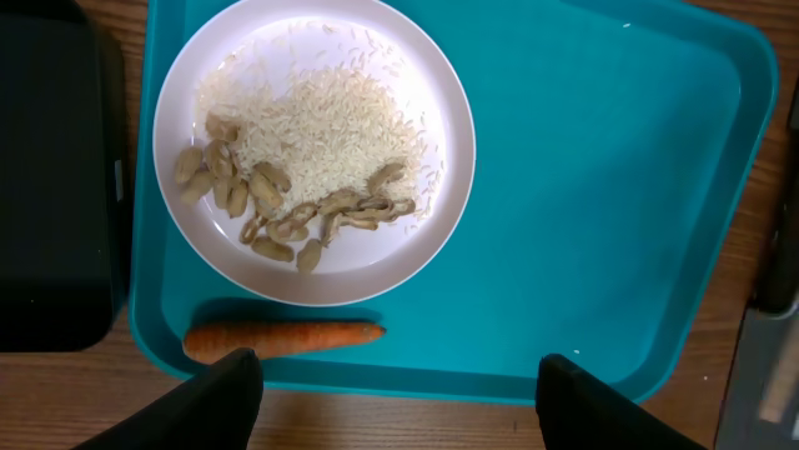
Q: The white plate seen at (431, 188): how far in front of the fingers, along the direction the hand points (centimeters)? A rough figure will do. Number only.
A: 18
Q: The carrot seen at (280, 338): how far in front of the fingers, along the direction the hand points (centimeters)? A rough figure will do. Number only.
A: 14
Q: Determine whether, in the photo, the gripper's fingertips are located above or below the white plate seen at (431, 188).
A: below
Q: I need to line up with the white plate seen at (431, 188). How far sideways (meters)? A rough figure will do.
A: 0.02 to the right
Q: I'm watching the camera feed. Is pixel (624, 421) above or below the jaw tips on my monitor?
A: below
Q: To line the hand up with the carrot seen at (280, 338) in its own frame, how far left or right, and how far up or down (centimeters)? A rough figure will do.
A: 8 to the left, then 11 down
